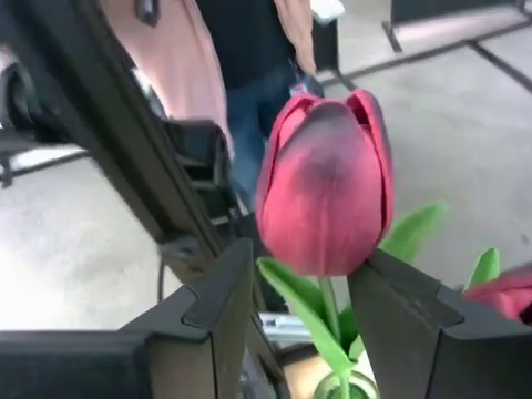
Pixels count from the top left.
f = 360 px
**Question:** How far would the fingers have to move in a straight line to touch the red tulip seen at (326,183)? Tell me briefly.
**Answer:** Straight-line range from the fingertips to the red tulip seen at (326,183): 3 cm.

